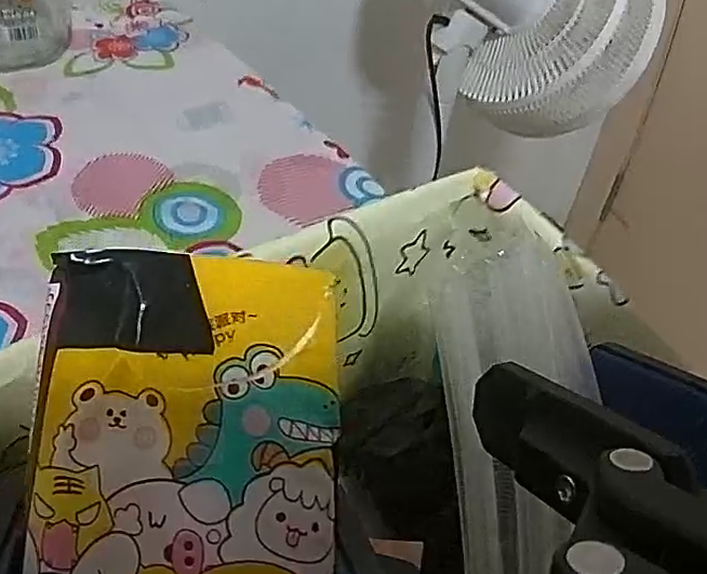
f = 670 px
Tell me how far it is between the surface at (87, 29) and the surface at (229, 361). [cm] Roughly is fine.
44 centimetres
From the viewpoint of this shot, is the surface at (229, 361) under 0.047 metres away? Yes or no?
No
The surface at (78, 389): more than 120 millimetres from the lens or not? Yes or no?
No
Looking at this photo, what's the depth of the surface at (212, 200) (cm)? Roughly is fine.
32 centimetres
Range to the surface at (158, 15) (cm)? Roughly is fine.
47 centimetres
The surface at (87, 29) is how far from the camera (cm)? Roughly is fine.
45 centimetres
